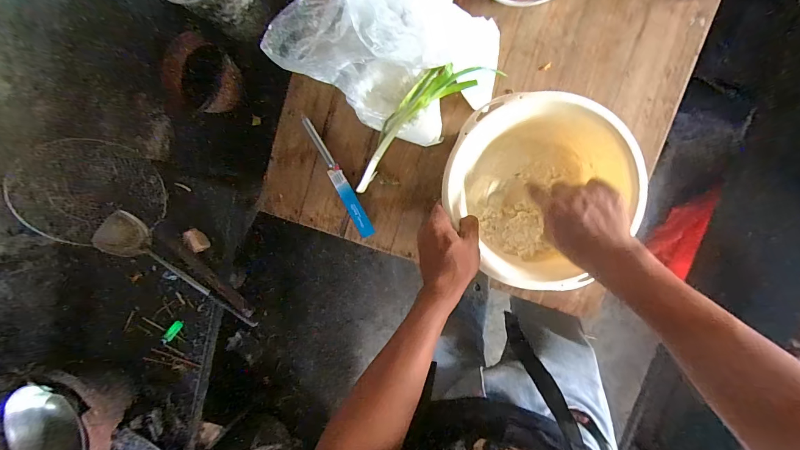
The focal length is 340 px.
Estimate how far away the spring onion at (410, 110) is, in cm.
51.3
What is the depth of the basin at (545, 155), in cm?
48.1
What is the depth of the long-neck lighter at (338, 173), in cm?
57.4
